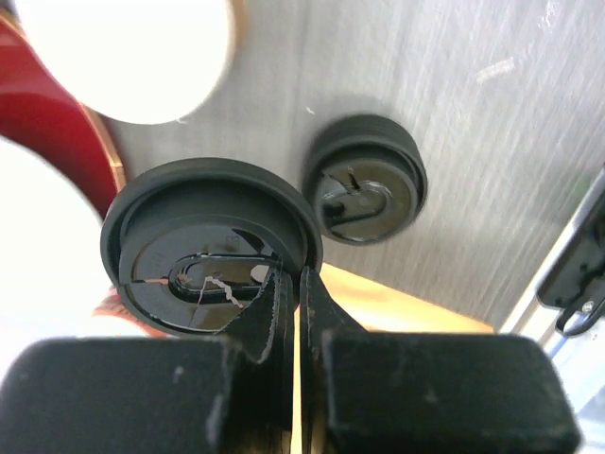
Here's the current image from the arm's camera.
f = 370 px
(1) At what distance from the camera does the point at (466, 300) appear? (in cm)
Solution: approximately 34.8 cm
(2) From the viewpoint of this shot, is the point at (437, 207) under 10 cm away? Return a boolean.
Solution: false
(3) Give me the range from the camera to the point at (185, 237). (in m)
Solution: approximately 0.129 m
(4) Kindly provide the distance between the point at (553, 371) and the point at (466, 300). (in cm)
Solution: approximately 34.6 cm
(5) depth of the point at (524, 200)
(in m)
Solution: approximately 0.288 m
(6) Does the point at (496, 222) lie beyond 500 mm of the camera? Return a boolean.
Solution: false
